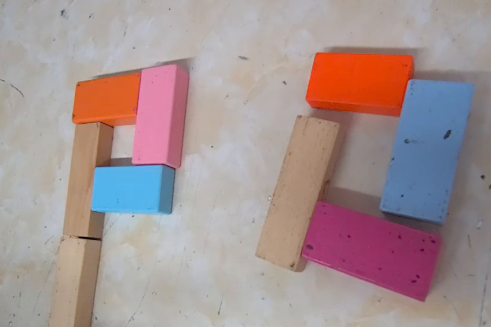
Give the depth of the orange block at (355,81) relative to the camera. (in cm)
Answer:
about 19.9 cm
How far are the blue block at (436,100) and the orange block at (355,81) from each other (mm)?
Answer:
about 40 mm
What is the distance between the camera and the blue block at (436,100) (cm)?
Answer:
about 17.9 cm
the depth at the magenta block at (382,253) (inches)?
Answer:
about 7.1 in
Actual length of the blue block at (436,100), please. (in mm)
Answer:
about 60 mm
